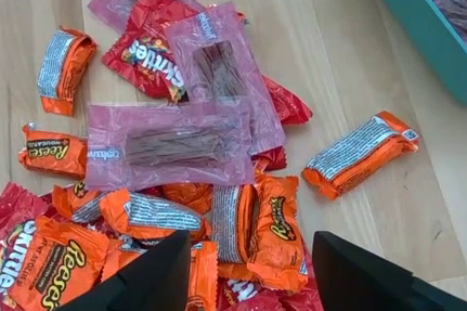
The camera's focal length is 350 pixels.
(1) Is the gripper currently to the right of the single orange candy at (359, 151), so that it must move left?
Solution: no
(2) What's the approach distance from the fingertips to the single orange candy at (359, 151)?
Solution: About 12.4 cm along the axis.
